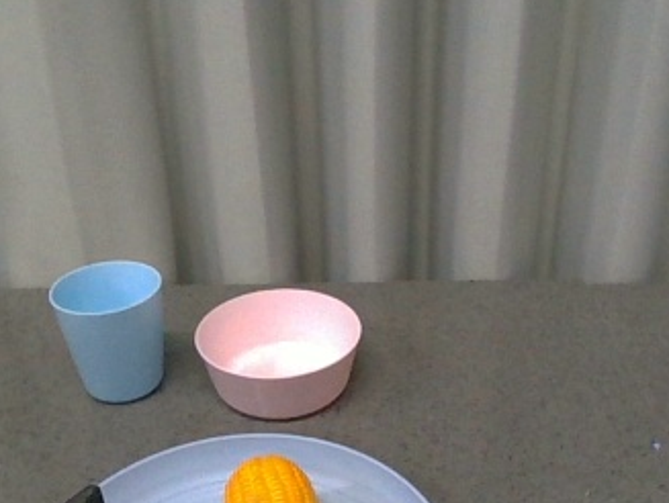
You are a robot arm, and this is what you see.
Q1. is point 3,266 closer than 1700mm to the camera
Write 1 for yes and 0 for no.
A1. 1

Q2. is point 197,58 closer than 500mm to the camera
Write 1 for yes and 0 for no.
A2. 0

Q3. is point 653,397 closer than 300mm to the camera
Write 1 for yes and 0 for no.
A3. 0

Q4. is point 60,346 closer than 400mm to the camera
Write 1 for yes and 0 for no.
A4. 0

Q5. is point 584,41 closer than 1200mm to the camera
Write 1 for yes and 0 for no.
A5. 1

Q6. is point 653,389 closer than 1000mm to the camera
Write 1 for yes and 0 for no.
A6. 1

